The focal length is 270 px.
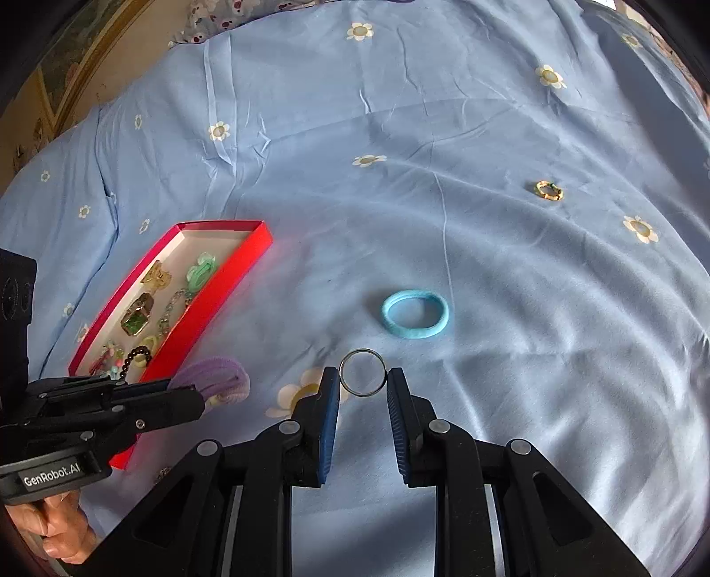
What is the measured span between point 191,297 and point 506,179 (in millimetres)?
351

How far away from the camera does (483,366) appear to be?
0.432 feet

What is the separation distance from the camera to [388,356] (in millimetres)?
154

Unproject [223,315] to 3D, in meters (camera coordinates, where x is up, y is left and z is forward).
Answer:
(-0.010, 0.120, 0.219)

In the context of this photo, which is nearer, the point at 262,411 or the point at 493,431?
the point at 493,431

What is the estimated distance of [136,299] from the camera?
0.270m

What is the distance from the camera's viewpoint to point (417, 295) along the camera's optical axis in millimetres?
171

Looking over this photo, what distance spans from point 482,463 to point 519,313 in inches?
4.04

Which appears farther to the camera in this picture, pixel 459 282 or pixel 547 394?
pixel 459 282

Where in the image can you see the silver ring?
(363,371)

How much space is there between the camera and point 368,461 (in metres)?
0.115

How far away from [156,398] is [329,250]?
0.571ft

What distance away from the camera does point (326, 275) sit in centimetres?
21.1

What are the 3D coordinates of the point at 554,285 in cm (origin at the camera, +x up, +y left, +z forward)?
(1.2, -12.0, 13.8)

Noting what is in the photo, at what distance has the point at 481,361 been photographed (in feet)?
0.441

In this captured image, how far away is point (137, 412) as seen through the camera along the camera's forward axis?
88mm

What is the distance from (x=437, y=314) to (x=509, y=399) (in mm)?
67

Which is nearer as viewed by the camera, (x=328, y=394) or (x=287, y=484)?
(x=287, y=484)
